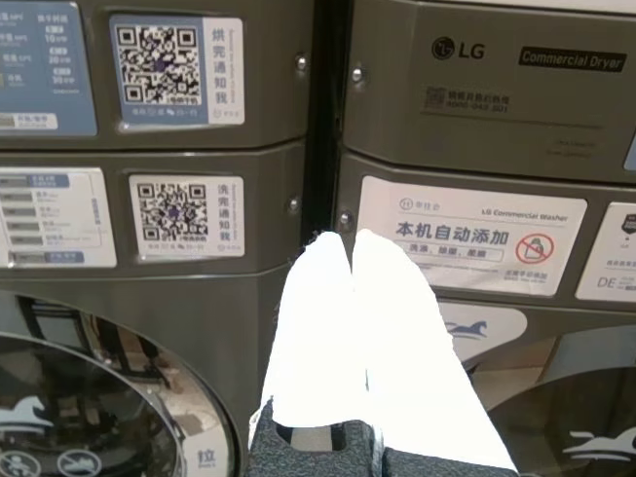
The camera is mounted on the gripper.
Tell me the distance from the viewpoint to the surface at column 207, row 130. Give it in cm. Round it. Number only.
54
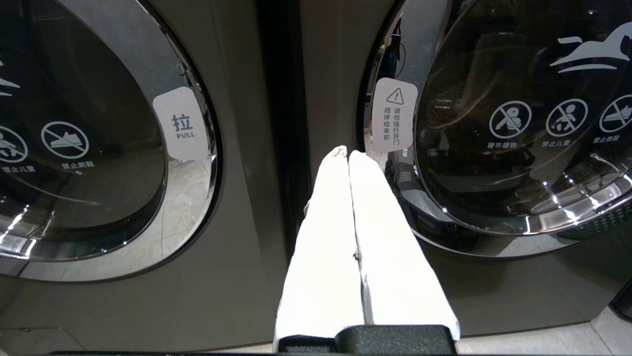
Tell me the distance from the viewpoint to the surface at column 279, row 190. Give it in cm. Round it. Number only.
55
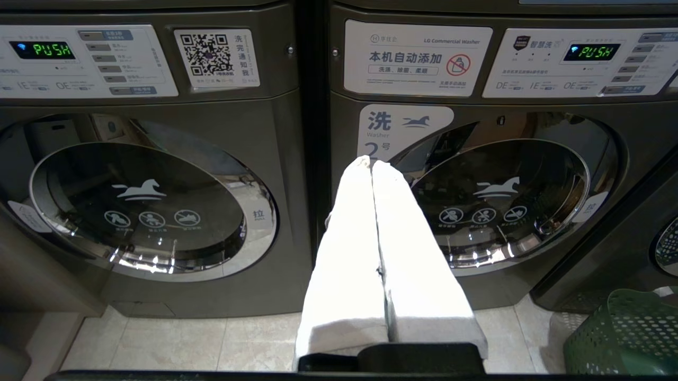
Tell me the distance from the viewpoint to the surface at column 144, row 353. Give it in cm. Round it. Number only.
111
